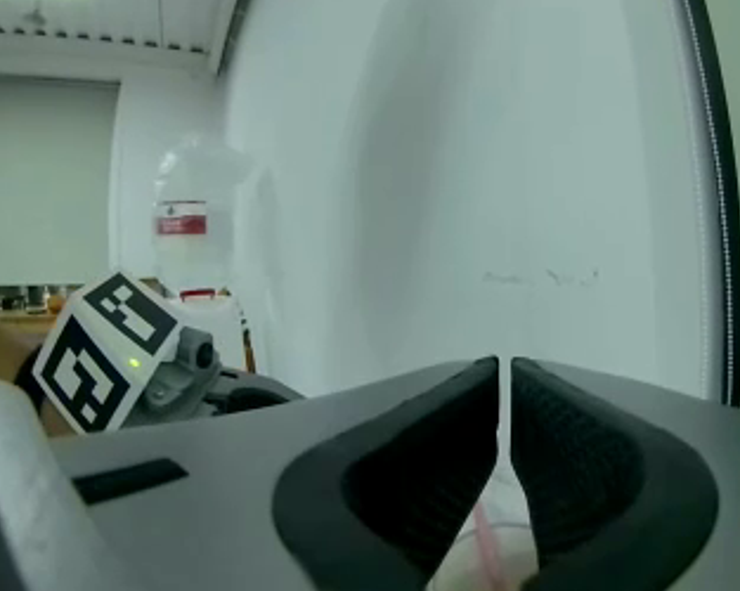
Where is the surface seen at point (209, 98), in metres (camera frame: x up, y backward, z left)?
(1.865, -3.459, 1.786)

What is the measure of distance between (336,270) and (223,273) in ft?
2.504

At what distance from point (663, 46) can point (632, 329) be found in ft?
0.687

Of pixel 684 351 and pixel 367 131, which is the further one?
pixel 367 131

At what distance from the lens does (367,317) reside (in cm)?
53.8

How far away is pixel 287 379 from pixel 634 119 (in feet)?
3.756

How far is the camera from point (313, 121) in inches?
27.32

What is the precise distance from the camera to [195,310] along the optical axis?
118.7 cm

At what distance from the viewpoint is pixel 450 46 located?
29.0cm

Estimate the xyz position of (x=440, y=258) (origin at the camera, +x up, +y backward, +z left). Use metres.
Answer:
(0.035, -0.354, -0.068)

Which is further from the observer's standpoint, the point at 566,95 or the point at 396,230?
the point at 396,230

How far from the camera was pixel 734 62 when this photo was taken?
0.149 metres

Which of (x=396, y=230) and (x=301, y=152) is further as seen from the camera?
(x=301, y=152)

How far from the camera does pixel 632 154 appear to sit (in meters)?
0.155

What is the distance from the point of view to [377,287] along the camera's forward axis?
0.496 m

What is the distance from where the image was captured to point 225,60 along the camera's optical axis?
10.418ft

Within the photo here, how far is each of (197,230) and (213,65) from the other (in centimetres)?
304.8

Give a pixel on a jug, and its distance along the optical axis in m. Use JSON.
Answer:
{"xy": [187, 209], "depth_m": 1.141}
